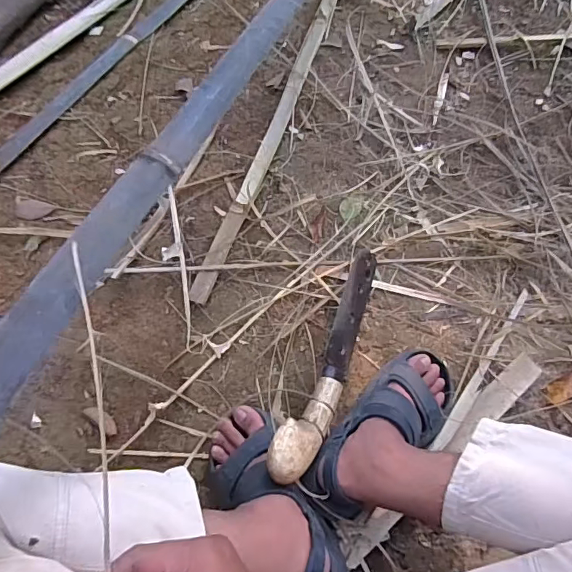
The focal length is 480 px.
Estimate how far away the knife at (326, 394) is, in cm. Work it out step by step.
Edge pixels: (376, 260), (276, 482)
Real size across the view ≈ 35.4 cm
Size in pixels = sqrt((376 - 276)^2 + (482 - 260)^2) = 243 px
Depth = focal length * real size / size in pixels = 480 * 35.4 / 243 = 69.9 cm
